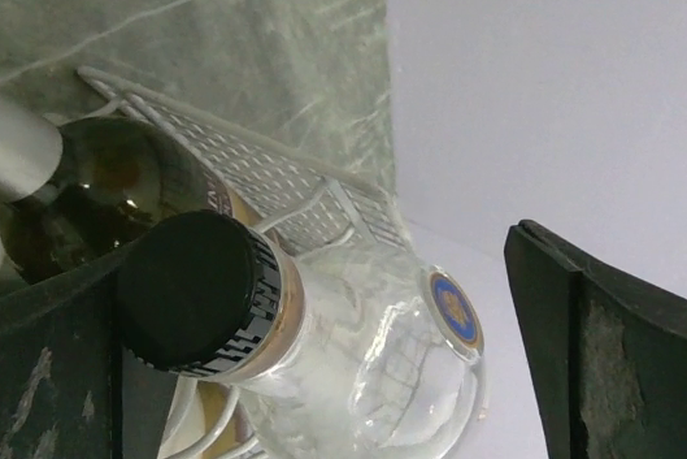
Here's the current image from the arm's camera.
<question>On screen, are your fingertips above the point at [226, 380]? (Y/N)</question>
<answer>Y.</answer>
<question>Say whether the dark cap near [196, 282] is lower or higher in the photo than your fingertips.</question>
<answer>The dark cap near [196, 282] is lower in the photo.</answer>
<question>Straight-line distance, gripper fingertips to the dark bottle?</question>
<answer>Looks like 9.7 centimeters.</answer>
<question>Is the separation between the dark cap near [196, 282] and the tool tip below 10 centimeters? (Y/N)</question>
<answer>Y</answer>
